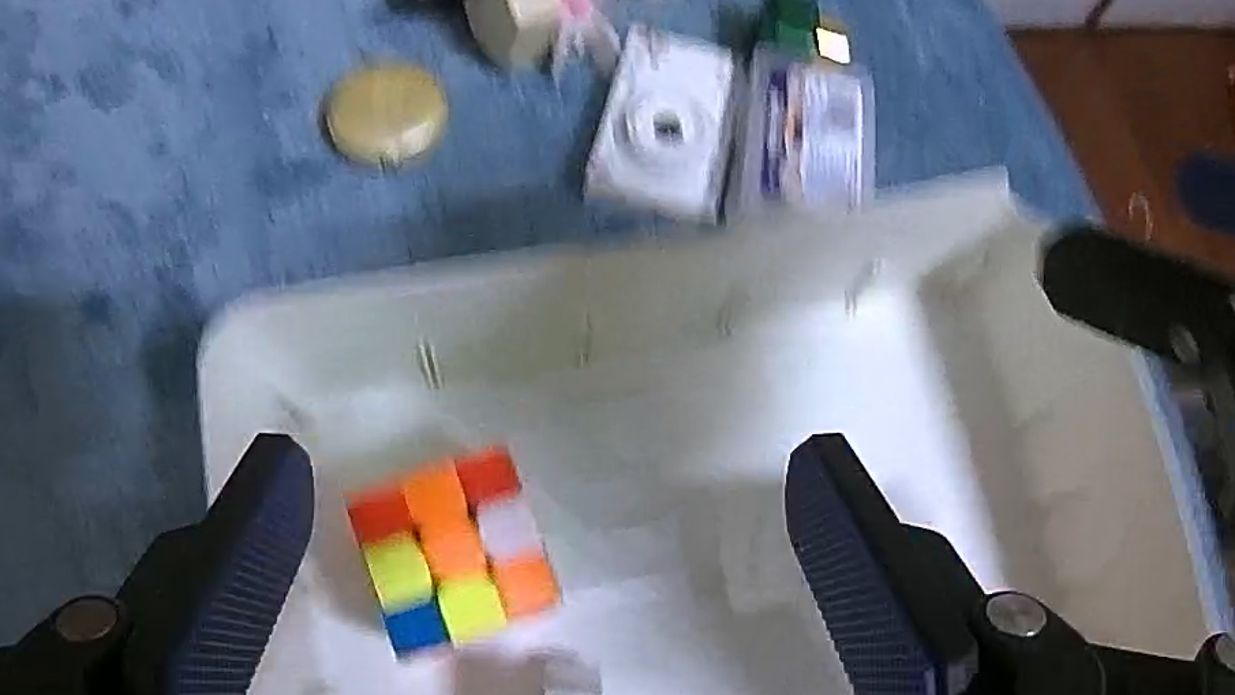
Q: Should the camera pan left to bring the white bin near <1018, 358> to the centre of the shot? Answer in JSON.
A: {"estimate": "no"}
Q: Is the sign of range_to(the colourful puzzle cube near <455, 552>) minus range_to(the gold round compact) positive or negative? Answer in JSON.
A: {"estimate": "negative"}
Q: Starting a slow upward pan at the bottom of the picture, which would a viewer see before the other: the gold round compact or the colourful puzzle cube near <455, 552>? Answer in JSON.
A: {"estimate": "the colourful puzzle cube"}
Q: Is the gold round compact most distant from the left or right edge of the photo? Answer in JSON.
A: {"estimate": "right"}
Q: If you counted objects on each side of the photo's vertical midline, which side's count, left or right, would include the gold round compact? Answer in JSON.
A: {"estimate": "left"}
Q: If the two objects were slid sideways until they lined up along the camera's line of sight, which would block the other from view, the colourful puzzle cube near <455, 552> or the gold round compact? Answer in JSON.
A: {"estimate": "the colourful puzzle cube"}
